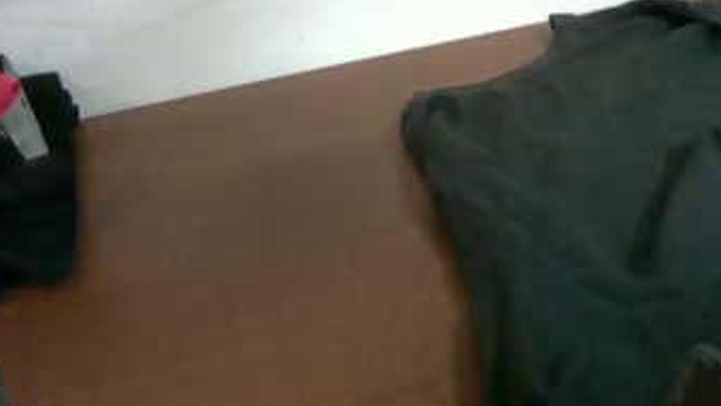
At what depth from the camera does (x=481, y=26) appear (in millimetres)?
665

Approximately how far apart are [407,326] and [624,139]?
0.730 feet

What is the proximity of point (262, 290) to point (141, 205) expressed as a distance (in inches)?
5.35

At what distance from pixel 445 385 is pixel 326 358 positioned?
5.9 centimetres

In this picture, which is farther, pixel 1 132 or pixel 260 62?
pixel 260 62

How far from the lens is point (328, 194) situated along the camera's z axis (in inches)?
18.14

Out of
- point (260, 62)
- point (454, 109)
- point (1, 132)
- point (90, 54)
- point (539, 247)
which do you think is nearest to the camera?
point (539, 247)

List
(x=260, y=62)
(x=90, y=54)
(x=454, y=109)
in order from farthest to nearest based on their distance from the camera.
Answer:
1. (x=260, y=62)
2. (x=90, y=54)
3. (x=454, y=109)

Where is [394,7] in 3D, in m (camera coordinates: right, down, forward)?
(0.031, -0.181, 0.627)

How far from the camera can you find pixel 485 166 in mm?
453

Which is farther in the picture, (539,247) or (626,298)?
(539,247)

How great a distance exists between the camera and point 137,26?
0.569m

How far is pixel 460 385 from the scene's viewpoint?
12.65 inches

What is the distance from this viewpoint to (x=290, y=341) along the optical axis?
0.355 metres

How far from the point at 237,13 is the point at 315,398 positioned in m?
0.377

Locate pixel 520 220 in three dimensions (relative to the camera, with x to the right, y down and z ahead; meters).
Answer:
(0.093, 0.009, 0.409)

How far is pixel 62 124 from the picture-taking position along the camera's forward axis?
0.546m

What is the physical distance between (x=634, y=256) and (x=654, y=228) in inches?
1.09

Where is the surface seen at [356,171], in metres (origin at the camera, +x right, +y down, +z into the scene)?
(-0.003, -0.023, 0.483)

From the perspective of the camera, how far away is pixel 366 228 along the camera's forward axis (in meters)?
0.426

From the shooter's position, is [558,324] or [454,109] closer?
[558,324]

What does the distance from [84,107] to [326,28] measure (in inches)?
8.85

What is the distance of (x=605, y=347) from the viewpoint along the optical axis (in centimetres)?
32.8
